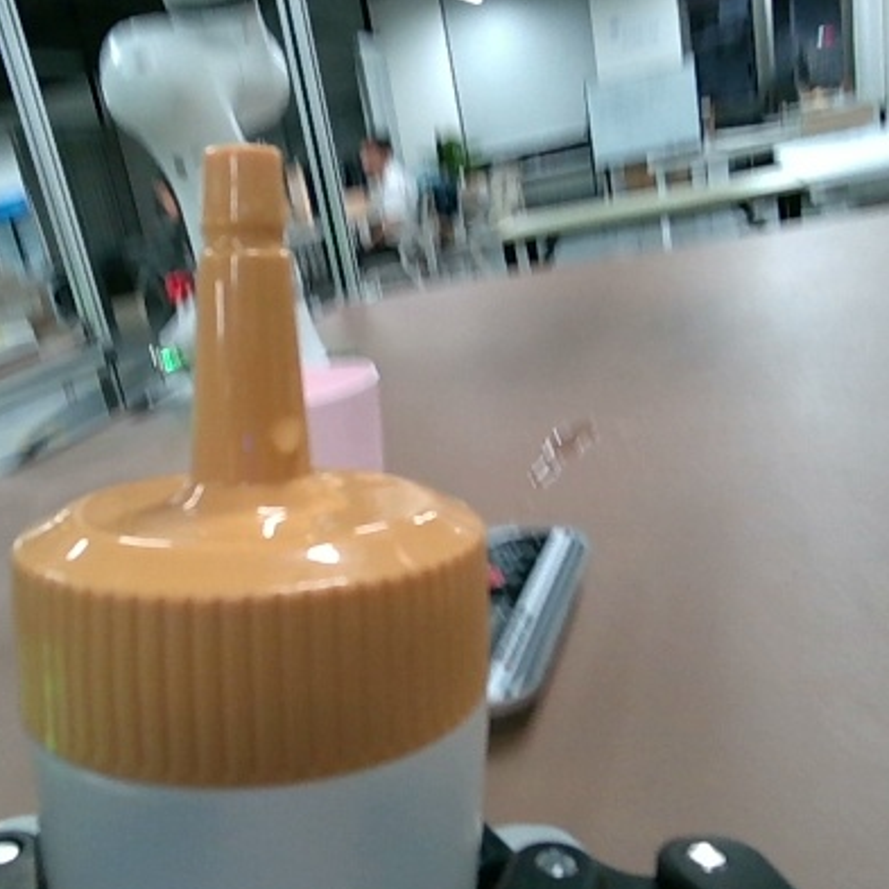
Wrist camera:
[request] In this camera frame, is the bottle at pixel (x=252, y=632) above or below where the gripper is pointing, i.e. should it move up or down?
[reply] up
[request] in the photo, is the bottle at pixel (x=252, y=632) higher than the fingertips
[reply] yes
